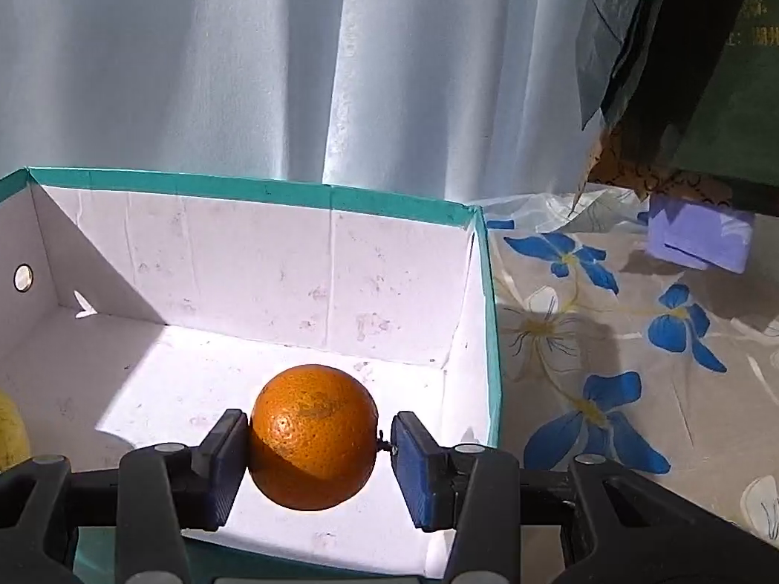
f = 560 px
the orange physical width	3cm.
farther target (the teal box, the orange)	The teal box.
